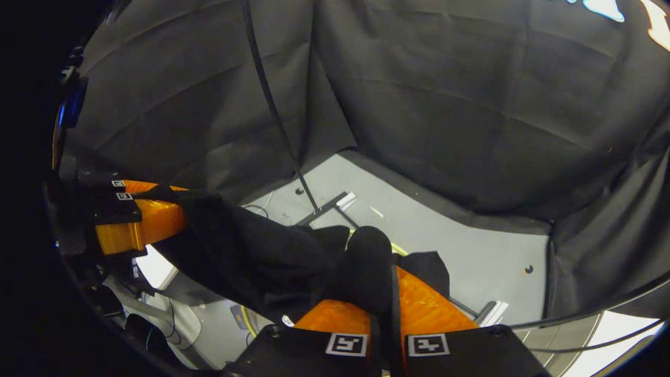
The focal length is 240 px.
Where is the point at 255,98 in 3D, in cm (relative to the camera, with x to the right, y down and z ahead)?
(-35.7, -41.4, 86.8)

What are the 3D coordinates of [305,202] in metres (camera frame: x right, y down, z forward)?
(-0.137, 0.076, 1.067)

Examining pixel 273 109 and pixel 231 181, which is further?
pixel 231 181

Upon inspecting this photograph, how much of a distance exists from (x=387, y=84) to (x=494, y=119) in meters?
0.416

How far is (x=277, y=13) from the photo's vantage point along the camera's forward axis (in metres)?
0.657

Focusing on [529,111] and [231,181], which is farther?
[231,181]

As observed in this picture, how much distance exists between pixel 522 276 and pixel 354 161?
1.005 m

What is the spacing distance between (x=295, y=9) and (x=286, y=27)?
0.106 m

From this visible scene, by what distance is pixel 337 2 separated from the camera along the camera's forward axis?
635 mm

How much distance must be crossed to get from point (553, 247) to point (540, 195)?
286mm

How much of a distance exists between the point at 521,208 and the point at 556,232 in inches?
8.96

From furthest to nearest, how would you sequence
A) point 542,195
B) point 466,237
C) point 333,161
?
point 333,161, point 466,237, point 542,195

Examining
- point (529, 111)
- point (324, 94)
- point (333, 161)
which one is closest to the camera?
point (529, 111)

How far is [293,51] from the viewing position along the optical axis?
81.1cm

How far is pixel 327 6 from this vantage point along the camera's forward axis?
0.673m

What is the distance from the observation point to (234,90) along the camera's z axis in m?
0.805

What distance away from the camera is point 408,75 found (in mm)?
681

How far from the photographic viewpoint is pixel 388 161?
1.028 meters

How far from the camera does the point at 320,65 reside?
0.908m

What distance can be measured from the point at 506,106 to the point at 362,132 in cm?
64.8

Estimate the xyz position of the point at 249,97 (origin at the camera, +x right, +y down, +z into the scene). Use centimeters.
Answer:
(-37.9, -41.3, 85.4)

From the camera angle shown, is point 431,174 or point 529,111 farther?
point 431,174

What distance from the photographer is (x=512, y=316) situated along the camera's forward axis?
0.507 meters
